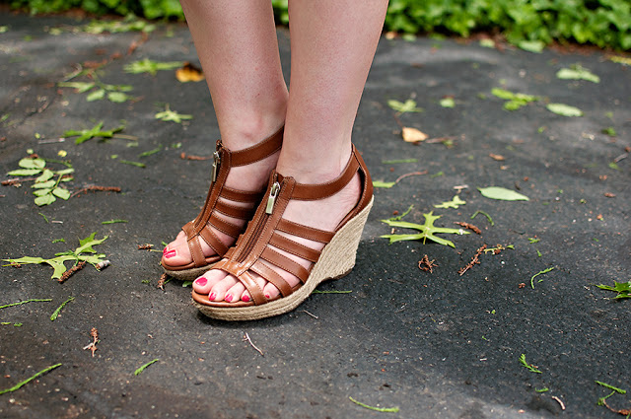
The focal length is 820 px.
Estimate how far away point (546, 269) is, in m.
0.863
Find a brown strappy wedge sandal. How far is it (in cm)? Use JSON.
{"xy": [269, 239], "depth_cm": 77.1}
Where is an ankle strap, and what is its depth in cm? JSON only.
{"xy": [329, 185], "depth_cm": 78.0}
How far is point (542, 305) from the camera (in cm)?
80.8
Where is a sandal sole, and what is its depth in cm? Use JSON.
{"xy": [319, 274], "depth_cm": 80.0}
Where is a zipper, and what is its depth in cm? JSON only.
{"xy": [261, 221], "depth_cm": 77.4}
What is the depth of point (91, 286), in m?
0.804
